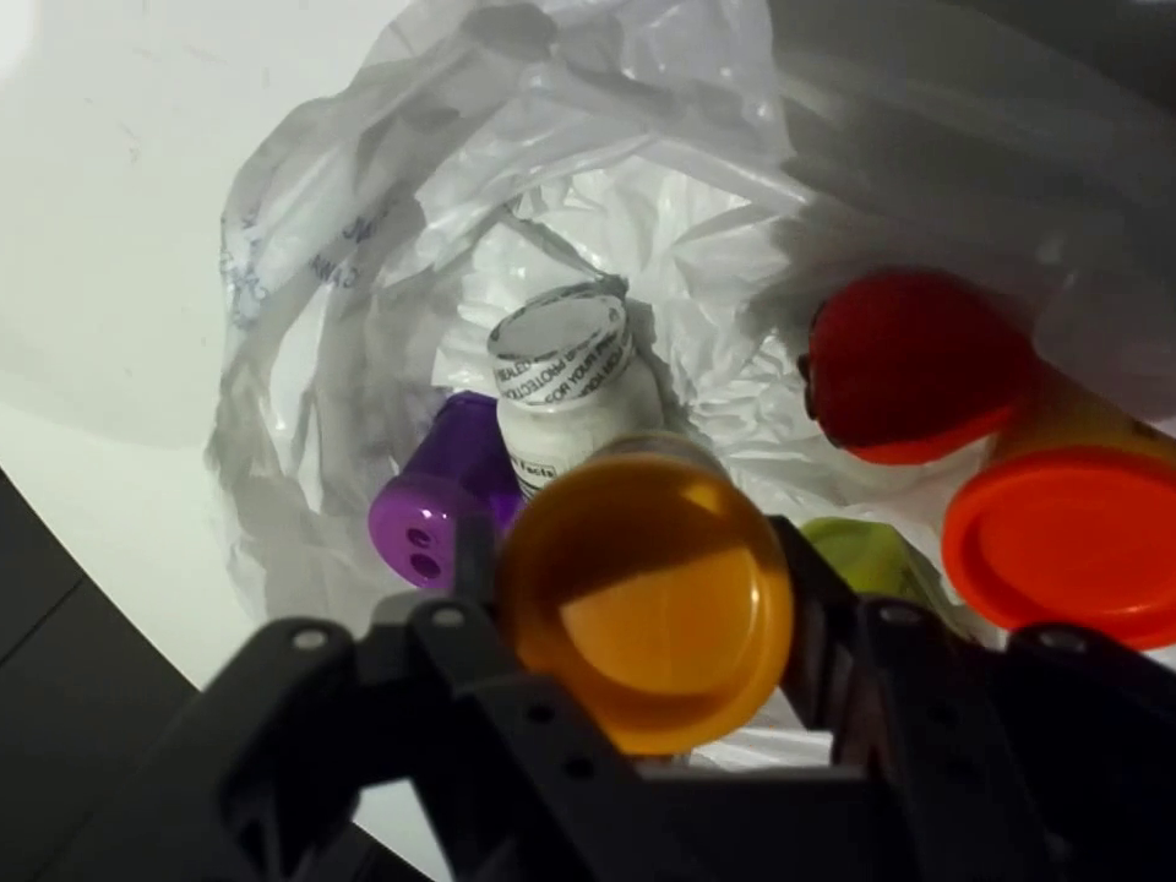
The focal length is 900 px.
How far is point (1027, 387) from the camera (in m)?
0.187
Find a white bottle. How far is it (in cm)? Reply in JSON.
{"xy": [580, 404], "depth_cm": 23.7}
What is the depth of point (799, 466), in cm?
24.1
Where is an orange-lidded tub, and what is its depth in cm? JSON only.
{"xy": [1092, 551], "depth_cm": 18.4}
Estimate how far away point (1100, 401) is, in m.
0.177
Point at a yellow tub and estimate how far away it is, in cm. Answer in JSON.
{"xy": [651, 611], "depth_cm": 15.3}
